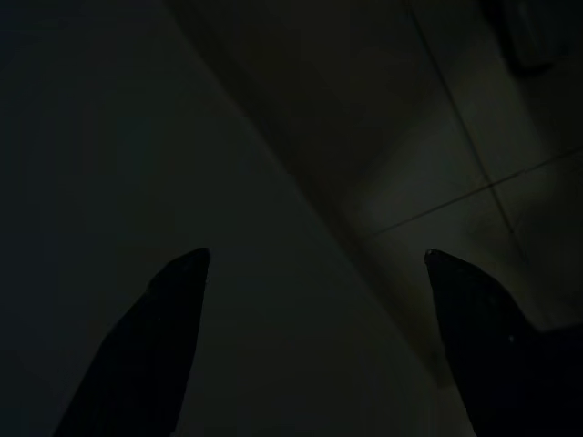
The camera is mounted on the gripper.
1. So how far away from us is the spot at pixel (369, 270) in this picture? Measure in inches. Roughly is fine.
It's about 31in away.
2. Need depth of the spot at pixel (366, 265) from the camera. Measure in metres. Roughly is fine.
Estimated at 0.80m.
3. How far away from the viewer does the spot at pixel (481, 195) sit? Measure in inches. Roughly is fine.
26in, roughly.
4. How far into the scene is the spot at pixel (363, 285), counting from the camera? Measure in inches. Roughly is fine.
I'd say 31in.
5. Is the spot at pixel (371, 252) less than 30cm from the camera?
no
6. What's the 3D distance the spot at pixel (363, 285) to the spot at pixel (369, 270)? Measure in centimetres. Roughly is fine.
Close to 4cm.
